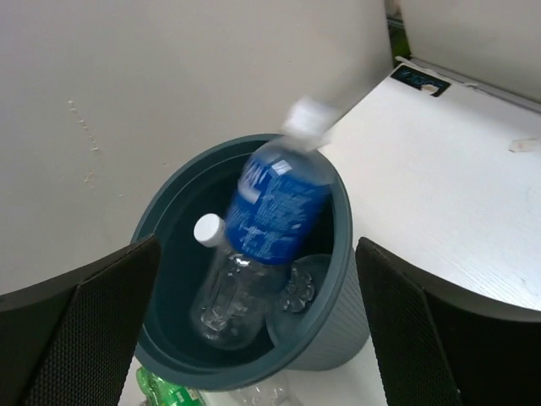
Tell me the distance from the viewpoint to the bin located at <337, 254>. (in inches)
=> The camera sees the bin located at <337, 254> at a depth of 9.2 in.
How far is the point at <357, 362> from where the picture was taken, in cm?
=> The distance between the lens and the point at <357, 362> is 41.5 cm.
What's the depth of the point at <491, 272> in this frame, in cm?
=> The point at <491, 272> is at a depth of 39.6 cm.
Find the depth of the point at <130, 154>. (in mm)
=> Relative to the camera, the point at <130, 154> sits at a depth of 503 mm.
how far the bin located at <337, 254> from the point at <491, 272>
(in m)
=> The vector from the bin located at <337, 254> to the point at <491, 272> has a length of 0.277 m.
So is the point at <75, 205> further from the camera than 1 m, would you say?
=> nope
